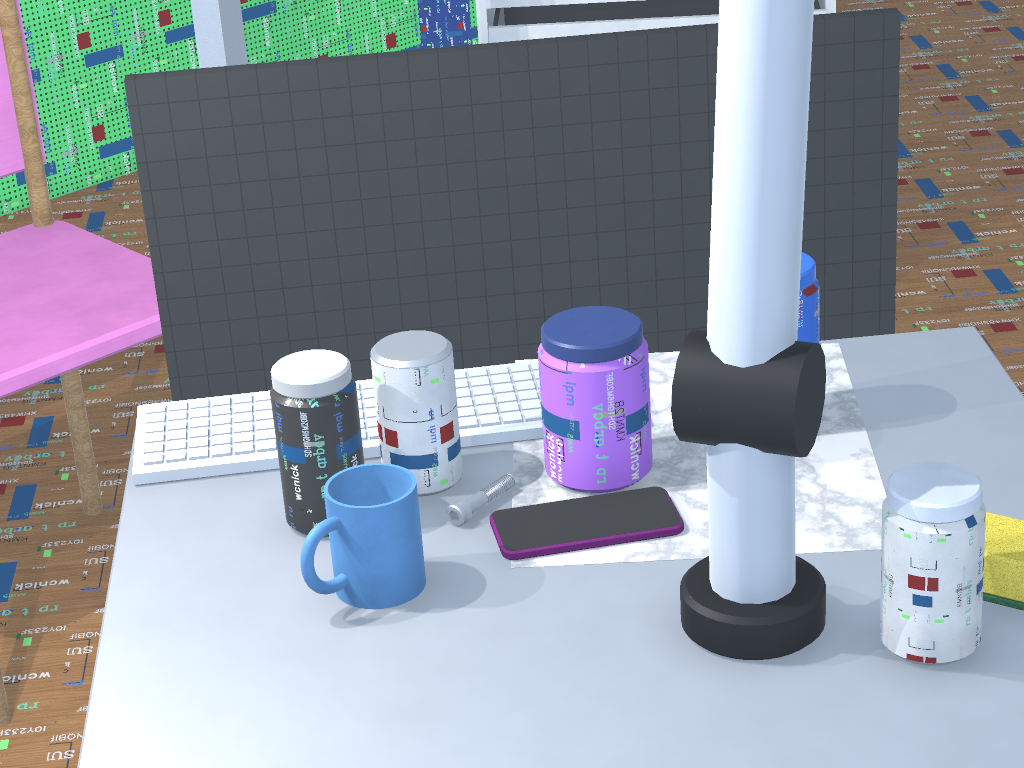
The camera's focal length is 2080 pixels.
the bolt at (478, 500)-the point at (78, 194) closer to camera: bolt at (478, 500)
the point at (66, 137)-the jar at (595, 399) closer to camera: jar at (595, 399)
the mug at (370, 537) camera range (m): 1.51
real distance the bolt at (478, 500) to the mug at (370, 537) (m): 0.16
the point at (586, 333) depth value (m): 1.64
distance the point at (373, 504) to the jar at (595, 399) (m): 0.20
